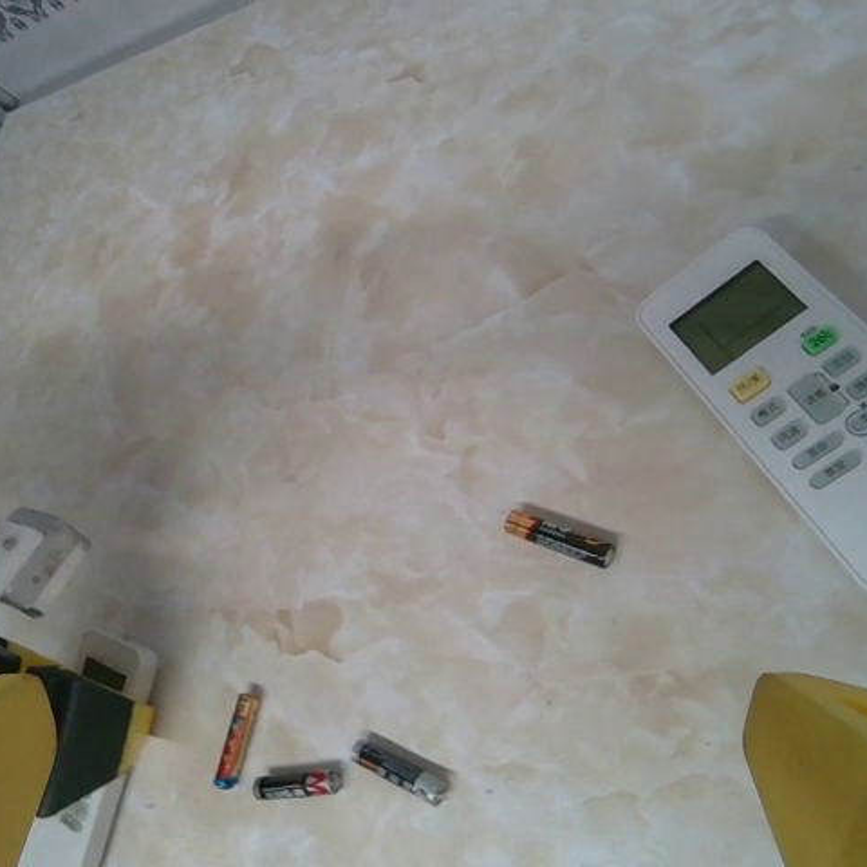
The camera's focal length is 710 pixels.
Q1. On the horizontal interval spanning the centers of the dark battery at (313, 784) and the white remote control at (851, 432), which end, left or right, is the white remote control at (851, 432) at?
A1. right

Q2. If the image were cropped to keep only x < width / 2, would the gold-and-red battery at (233, 757) be cut out?
A2. no

Q3. If a gradient fades the image to black at its top edge, which of the gold-and-red battery at (233, 757) or the white remote control at (851, 432) would be dimmed more?
A3. the white remote control

Q4. If the robot kept only the right half of the image, would the gold-and-red battery at (233, 757) still be visible?
A4. no

Q5. Which direction, right or left as seen by the camera, moves the dark battery at (313, 784) horizontally farther from the white remote control at (851, 432)?
A5. left

Q6. If the picture were mirrored top-to-bottom, would the dark battery at (313, 784) then sit nearer the top edge than the white remote control at (851, 432)?
A6. yes

